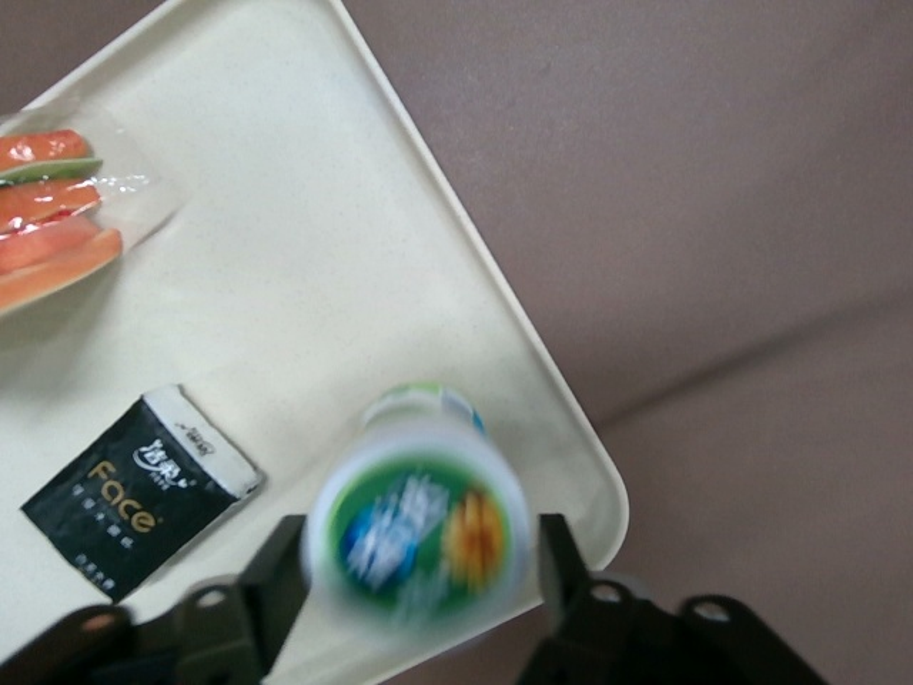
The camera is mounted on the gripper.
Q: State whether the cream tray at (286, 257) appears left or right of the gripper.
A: Left.
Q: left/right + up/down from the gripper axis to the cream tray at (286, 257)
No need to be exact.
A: Left by 60 mm, up by 79 mm.
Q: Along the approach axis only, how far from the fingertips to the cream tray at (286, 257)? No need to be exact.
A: 72 mm.
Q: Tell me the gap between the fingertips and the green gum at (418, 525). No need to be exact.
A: 26 mm.
